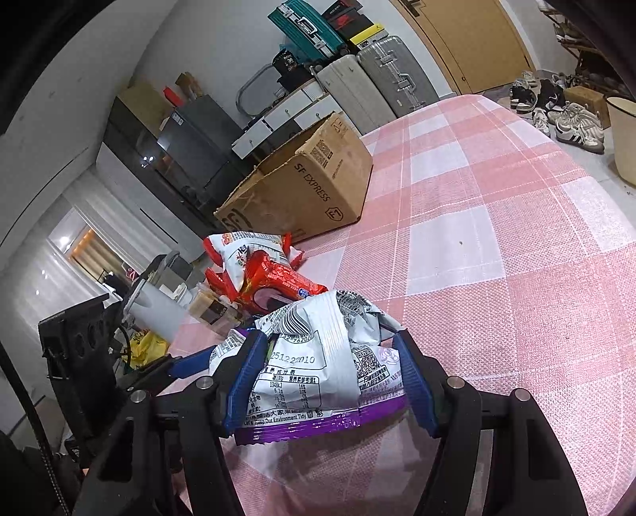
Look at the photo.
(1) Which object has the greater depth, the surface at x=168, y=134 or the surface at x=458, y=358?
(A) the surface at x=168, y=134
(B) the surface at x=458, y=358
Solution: A
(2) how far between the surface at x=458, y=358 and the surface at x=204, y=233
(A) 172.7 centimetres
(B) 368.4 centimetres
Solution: B
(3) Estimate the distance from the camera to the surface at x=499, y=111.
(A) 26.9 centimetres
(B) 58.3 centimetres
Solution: A
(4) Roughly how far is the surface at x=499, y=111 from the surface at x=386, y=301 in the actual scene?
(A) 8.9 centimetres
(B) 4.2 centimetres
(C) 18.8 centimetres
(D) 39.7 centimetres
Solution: D
